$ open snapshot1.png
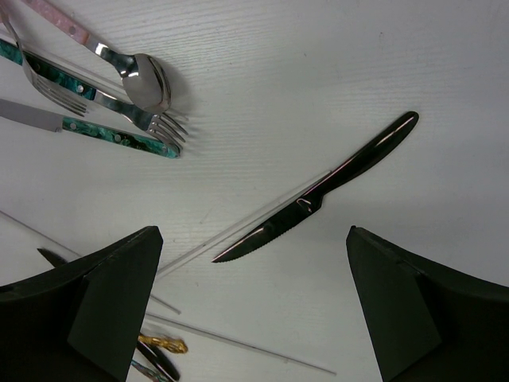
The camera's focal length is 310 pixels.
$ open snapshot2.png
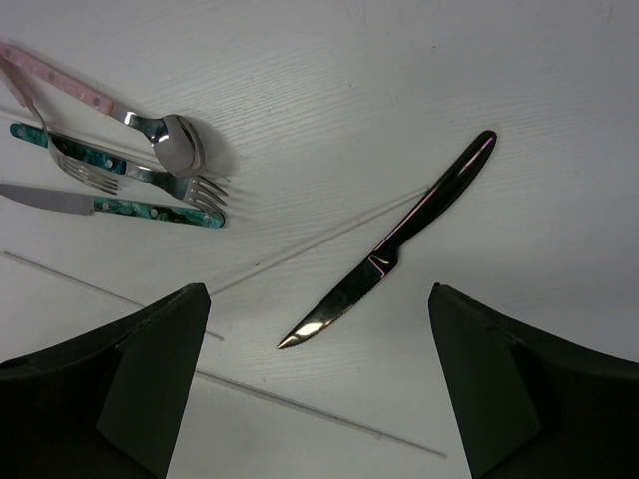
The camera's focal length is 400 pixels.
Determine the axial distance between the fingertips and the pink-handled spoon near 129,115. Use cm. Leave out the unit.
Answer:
18.4
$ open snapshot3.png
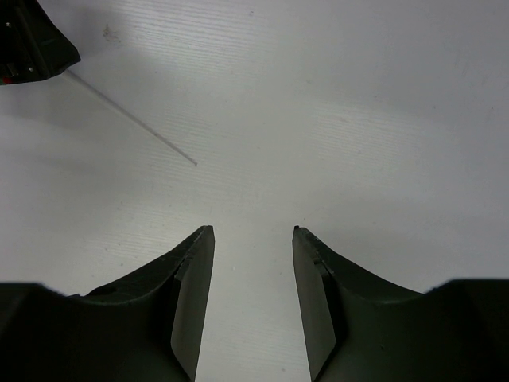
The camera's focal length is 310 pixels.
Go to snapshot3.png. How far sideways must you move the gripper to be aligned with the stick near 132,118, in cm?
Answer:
12.5 to the left
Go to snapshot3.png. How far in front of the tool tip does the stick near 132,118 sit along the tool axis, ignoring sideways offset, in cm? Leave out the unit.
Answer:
18.5
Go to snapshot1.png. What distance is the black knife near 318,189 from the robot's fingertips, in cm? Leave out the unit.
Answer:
13.1
